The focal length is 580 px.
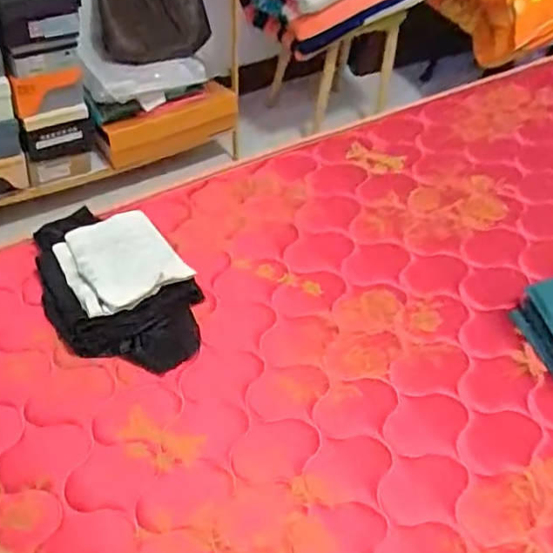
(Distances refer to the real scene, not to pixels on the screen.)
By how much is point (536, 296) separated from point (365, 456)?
0.359 meters

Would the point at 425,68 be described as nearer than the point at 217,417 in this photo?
No

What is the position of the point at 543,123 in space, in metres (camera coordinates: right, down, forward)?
(0.476, -0.268, 1.230)

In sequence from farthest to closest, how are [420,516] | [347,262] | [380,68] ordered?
1. [380,68]
2. [347,262]
3. [420,516]

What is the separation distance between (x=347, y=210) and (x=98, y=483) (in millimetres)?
614

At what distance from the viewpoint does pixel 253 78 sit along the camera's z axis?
2428 mm

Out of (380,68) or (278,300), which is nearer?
(278,300)

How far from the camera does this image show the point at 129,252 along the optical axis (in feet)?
2.701

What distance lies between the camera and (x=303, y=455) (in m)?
0.706

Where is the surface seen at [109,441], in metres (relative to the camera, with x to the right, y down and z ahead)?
(-0.206, 0.203, 0.672)

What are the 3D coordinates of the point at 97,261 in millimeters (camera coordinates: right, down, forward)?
(-257, -20, 811)

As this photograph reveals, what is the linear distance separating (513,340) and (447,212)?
0.857 ft

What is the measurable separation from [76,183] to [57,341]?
1.218m

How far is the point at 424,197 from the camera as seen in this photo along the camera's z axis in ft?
3.486

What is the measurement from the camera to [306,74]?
8.148 feet

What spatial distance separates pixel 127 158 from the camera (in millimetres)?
1919

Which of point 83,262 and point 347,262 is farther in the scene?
point 347,262

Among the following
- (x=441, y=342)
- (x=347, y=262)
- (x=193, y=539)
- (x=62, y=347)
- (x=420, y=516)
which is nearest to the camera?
(x=193, y=539)

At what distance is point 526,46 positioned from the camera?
2245 mm

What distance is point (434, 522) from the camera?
673mm

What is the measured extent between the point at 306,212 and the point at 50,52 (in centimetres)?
100.1

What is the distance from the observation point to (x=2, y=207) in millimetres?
1704

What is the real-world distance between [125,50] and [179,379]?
66.93 inches
